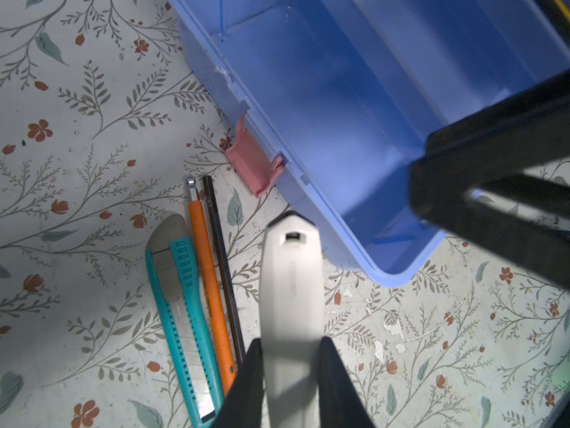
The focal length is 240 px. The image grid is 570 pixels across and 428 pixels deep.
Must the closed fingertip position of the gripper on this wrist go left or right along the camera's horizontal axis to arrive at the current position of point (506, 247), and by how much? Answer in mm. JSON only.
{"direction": "right", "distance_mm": 53}

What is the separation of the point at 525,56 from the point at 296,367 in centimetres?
25.0

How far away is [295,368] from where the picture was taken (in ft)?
0.283

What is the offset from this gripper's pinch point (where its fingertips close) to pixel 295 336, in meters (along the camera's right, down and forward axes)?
(0.002, -0.011, -0.010)

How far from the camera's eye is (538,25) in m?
0.160

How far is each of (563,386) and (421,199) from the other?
1.289 ft

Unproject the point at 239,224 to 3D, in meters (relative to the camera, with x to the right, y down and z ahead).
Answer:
(-0.040, 0.009, 0.217)

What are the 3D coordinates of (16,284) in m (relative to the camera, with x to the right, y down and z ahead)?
(-0.190, 0.046, 0.175)

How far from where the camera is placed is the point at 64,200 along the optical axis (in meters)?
0.190

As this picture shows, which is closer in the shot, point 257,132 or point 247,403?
point 247,403

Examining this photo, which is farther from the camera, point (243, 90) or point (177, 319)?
point (177, 319)

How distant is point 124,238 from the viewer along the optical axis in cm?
19.5

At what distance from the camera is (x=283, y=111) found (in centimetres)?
24.3

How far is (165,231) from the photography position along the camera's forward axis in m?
0.190

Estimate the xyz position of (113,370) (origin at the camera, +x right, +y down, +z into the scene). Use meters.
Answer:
(-0.125, 0.106, 0.178)

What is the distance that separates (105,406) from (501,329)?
14.87 inches

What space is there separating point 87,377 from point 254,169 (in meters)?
0.187

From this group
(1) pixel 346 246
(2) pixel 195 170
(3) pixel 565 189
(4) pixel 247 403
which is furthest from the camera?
(2) pixel 195 170

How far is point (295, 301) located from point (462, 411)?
0.279 metres

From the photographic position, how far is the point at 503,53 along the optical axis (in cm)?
18.7

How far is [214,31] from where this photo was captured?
23.6 centimetres

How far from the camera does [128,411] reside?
176 mm

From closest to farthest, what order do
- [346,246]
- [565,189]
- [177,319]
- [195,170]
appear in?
[565,189]
[346,246]
[177,319]
[195,170]

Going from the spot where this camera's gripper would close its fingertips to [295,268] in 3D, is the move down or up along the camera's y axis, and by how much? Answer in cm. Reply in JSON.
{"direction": "up", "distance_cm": 3.4}

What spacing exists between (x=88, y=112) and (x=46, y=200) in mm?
74

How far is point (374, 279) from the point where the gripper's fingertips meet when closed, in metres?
0.088

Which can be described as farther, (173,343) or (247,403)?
(173,343)
